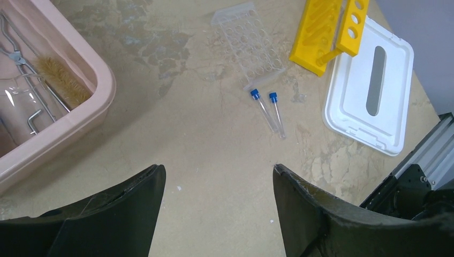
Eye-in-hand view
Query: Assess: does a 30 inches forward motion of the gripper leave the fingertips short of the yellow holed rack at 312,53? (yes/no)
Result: No.
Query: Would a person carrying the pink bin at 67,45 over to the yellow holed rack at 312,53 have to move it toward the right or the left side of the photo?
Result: Right.
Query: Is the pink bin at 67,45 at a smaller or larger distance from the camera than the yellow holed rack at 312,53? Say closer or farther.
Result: Closer.
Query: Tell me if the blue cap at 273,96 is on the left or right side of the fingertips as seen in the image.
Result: Right.
